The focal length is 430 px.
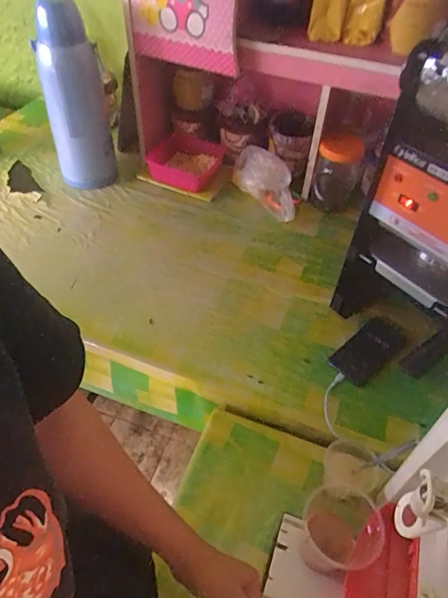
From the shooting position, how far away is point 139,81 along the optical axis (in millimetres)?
1031

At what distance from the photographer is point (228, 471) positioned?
0.64m

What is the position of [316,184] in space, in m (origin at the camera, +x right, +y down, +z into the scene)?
(0.218, -0.272, 1.030)

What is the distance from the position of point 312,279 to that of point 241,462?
0.41m

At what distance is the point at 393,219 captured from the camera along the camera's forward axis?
658 mm

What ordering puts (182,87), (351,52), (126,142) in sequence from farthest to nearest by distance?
1. (126,142)
2. (182,87)
3. (351,52)

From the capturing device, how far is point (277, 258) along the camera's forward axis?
93.8cm

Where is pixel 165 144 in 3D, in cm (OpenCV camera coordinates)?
(-15.6, -41.0, 115.3)

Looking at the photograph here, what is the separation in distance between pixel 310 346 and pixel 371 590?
0.37 metres

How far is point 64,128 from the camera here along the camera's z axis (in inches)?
38.82

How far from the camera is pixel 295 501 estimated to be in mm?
618

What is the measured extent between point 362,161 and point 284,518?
2.397 ft

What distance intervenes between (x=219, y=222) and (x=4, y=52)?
102.1cm

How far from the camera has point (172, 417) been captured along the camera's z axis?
32.78 inches

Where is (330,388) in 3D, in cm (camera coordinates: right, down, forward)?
(18.0, 15.2, 73.6)

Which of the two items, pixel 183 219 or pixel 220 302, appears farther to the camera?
pixel 183 219

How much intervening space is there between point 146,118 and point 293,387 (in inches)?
29.75

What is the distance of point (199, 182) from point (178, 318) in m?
0.42

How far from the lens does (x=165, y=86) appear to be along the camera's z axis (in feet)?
3.52

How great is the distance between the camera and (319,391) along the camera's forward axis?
73.0 cm

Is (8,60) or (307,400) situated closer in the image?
(307,400)

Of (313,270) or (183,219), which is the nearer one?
(313,270)

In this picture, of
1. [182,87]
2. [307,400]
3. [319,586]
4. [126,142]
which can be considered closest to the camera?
[319,586]
